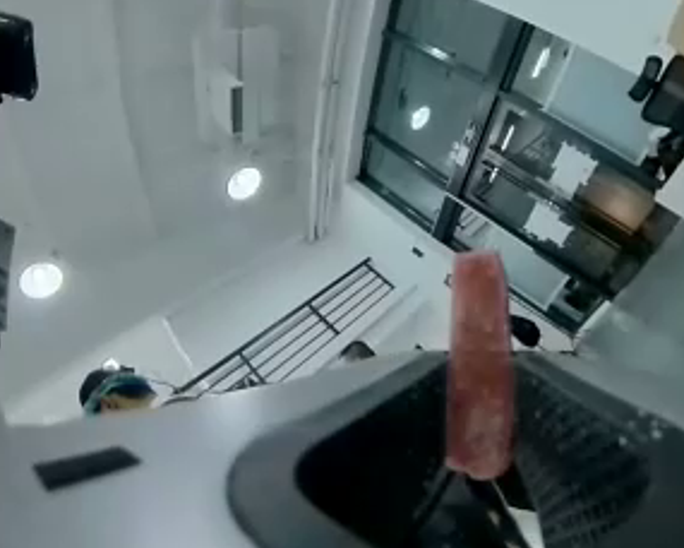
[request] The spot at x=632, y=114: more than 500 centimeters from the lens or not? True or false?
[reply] false
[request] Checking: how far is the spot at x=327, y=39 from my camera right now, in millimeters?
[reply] 4158 millimeters
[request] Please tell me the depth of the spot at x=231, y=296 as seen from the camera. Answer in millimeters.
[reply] 6391 millimeters
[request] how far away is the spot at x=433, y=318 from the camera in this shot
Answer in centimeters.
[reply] 618.4 centimeters
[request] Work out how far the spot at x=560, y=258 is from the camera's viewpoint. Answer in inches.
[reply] 161.4 inches
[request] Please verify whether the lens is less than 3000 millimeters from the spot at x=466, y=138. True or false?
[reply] false
